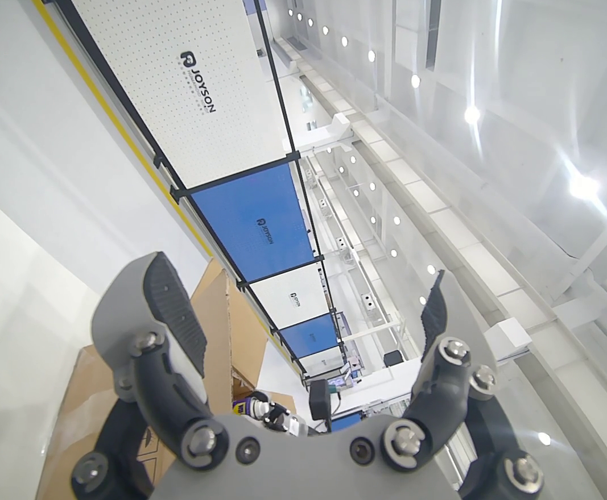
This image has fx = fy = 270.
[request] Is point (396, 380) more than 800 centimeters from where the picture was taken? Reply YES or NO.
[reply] NO
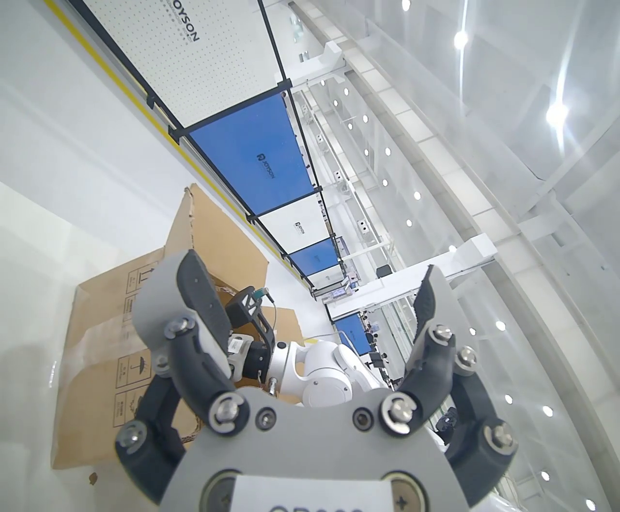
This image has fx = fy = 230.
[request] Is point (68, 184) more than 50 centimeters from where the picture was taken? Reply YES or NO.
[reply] YES
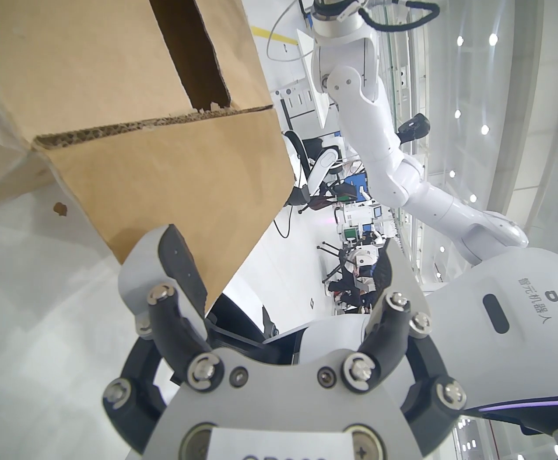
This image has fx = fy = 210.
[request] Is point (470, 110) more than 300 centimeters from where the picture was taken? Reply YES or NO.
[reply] YES
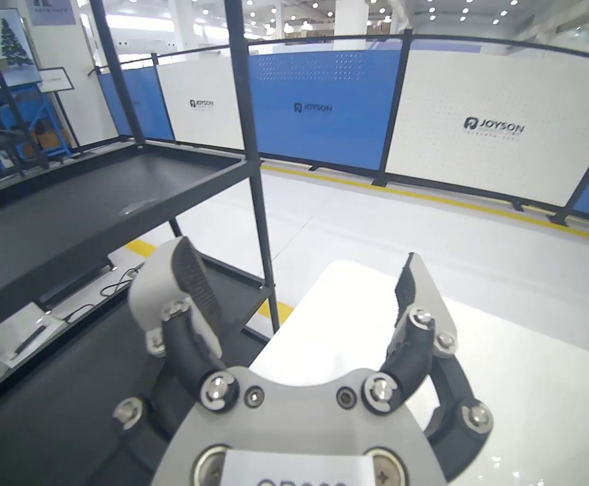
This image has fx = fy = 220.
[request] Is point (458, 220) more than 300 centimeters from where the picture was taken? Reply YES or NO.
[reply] NO
